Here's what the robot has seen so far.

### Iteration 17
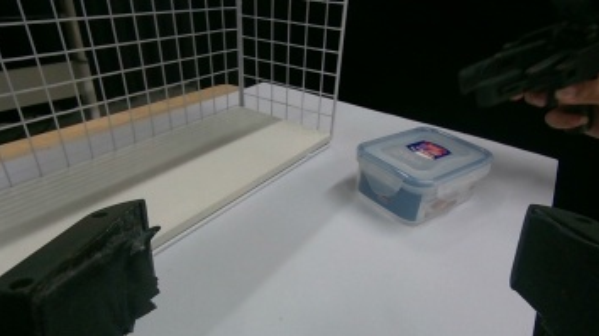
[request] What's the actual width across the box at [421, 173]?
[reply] 12.2 cm

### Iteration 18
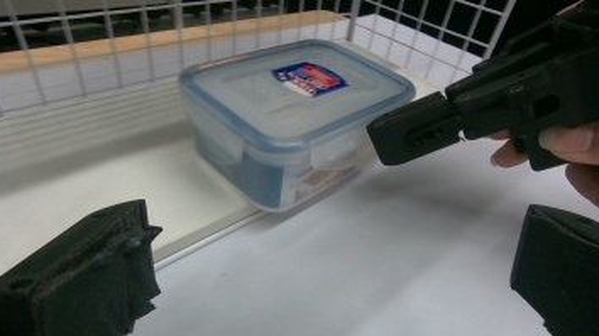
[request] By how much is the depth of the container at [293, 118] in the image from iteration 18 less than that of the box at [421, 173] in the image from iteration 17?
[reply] 14.0 cm
